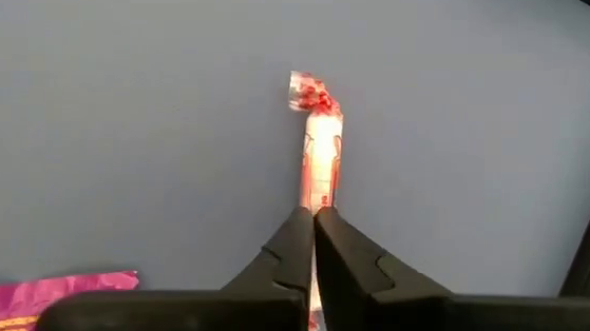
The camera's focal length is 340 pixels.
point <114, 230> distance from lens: 10.8 centimetres
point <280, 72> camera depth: 11.9 centimetres
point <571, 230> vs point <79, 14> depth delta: 3.7 centimetres
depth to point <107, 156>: 10.8 centimetres
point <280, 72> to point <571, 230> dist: 13.4 centimetres
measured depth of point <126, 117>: 10.9 centimetres
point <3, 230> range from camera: 10.2 centimetres
